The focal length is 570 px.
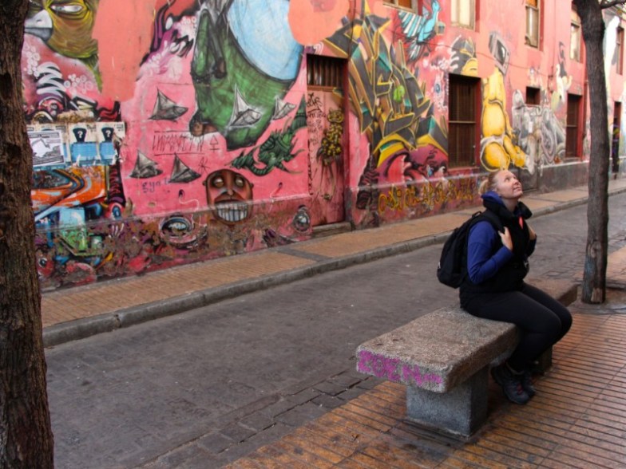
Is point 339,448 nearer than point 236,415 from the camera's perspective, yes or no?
Yes

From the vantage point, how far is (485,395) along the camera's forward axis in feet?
11.8

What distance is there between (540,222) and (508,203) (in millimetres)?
10061

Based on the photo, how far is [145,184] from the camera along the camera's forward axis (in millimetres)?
8023

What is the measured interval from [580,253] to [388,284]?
371cm

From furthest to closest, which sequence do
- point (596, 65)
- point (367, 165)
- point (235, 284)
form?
point (367, 165)
point (235, 284)
point (596, 65)

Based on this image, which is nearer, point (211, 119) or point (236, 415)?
point (236, 415)

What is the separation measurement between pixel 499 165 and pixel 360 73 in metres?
6.53

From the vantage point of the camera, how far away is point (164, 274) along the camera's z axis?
26.1 feet

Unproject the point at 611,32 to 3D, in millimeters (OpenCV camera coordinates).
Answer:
(11634, -7896, 22297)

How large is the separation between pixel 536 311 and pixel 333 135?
782 centimetres

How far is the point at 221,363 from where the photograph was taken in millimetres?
5051

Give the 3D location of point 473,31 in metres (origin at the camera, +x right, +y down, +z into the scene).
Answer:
(4.09, -5.16, 14.52)

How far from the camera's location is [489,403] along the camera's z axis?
12.6ft

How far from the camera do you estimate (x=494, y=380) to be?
159 inches

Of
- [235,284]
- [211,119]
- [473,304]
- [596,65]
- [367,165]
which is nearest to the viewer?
[473,304]

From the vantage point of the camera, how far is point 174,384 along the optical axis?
462 cm

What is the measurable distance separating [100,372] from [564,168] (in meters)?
18.4

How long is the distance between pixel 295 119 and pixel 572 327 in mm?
6105

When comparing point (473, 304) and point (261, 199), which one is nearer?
point (473, 304)

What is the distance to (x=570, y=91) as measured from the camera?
66.9 ft

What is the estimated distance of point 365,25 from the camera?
11.2 meters

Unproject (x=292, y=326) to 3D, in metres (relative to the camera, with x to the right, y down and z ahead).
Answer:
(-0.21, 0.97, 6.02)
